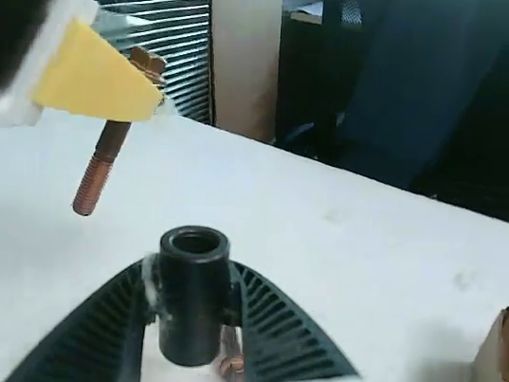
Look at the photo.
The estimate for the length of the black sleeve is four centimetres.
